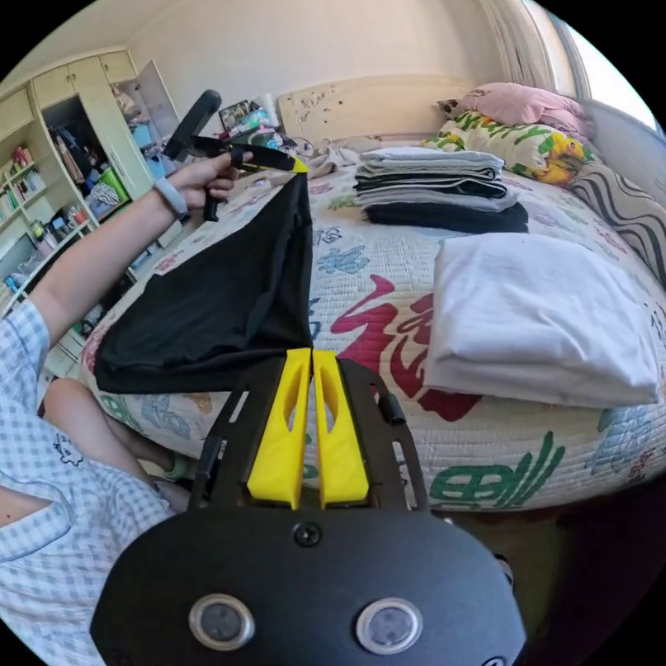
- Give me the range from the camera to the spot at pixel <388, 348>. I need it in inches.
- Roughly 9.7 inches
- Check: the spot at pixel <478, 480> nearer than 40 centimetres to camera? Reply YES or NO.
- YES
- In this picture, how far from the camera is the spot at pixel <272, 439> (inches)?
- Roughly 2.7 inches
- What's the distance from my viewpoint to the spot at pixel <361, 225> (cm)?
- Roughly 44.2 centimetres
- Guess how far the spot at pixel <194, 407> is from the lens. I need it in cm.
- Roughly 26.8 centimetres
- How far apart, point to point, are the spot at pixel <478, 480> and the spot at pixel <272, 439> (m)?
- Roughly 0.238 metres
